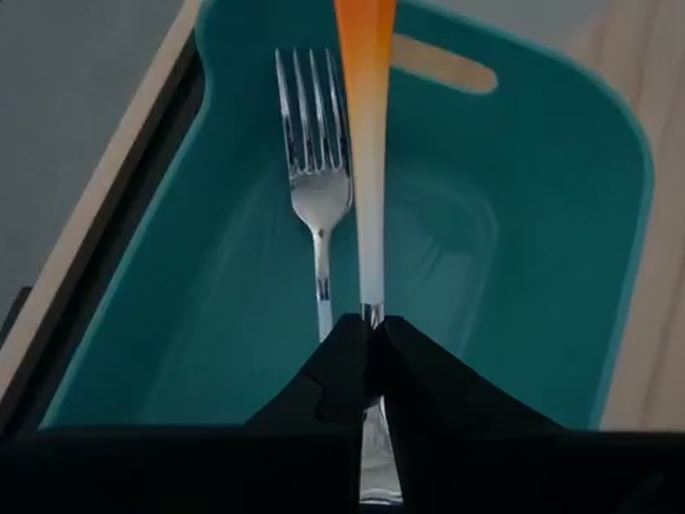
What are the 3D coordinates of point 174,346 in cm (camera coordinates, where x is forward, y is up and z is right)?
(18.5, -3.6, -6.8)

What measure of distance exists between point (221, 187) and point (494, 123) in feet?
0.35

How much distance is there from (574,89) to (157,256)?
0.482 ft

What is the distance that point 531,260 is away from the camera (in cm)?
17.1

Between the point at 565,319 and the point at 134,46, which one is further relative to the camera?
the point at 134,46

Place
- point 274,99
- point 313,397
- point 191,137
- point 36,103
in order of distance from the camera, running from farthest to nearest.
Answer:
point 36,103 > point 274,99 > point 191,137 > point 313,397

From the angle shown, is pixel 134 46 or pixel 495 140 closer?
pixel 495 140

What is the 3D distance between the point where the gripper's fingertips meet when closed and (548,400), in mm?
59

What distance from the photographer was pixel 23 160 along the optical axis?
1.04m

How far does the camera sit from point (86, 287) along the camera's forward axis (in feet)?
0.61

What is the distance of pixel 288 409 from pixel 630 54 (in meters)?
0.26

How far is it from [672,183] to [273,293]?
7.57 inches

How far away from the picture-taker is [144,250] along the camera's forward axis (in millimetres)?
156

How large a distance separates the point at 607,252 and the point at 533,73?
2.33 inches

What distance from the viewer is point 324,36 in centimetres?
15.7

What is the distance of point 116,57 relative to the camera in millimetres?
1123

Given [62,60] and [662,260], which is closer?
[662,260]

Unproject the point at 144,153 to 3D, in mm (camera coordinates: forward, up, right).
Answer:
(200, 45, -86)

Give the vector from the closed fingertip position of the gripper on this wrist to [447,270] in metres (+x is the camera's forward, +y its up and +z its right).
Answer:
(0.091, 0.014, 0.036)

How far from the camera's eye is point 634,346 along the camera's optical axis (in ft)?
0.65

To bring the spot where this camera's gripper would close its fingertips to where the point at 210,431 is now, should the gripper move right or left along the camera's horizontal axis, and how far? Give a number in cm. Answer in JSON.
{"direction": "left", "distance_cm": 2.0}

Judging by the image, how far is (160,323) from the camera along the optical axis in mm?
177

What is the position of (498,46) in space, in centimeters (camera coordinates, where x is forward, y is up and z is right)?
(14.2, 6.4, 4.8)

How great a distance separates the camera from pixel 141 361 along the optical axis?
6.77 inches

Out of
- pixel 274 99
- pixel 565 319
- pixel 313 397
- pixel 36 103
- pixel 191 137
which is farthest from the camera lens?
pixel 36 103

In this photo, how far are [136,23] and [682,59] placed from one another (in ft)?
4.07

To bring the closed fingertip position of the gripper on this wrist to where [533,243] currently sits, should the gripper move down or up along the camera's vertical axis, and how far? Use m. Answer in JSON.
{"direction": "up", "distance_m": 0.025}
